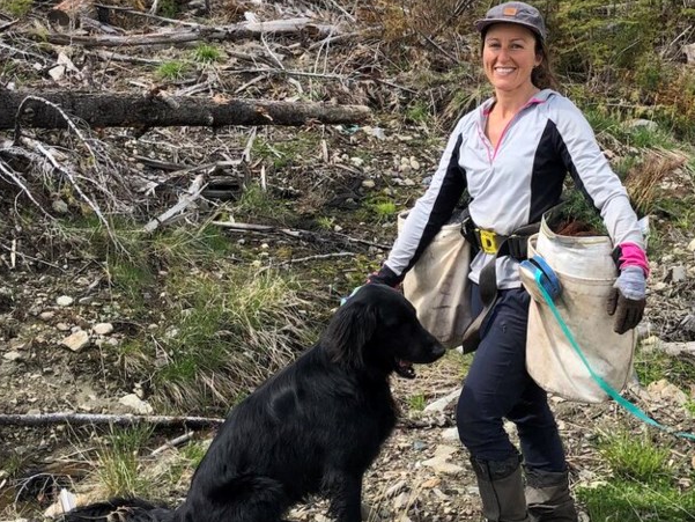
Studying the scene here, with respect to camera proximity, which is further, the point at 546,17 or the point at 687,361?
the point at 546,17

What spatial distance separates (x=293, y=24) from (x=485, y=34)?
7222mm

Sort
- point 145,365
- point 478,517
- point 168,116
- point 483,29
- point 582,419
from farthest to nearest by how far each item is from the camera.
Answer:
1. point 168,116
2. point 145,365
3. point 582,419
4. point 478,517
5. point 483,29

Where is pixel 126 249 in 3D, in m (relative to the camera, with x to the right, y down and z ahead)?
(-1.53, -0.08, 6.02)

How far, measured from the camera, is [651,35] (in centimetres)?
953

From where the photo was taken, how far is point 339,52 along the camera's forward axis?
964cm

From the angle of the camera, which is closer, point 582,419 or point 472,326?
point 472,326

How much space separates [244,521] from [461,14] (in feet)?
26.0

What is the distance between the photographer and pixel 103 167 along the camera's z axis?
6.40m

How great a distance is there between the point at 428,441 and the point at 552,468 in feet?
4.46

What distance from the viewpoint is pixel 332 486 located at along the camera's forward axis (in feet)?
10.4

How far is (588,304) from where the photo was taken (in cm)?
276

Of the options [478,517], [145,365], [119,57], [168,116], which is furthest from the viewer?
[119,57]

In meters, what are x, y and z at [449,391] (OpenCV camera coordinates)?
(0.62, 0.79, 5.15)

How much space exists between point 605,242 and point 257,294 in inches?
133

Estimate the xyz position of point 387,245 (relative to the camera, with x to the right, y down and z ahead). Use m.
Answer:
(0.33, -0.12, 6.94)

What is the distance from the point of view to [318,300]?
20.0 ft

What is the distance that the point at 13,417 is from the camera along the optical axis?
4.94 meters

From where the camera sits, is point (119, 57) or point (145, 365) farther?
point (119, 57)

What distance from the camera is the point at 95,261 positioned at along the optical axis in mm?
6027

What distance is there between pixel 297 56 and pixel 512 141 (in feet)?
22.8

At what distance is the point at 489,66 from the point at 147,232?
3.83m

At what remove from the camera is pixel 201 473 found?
134 inches
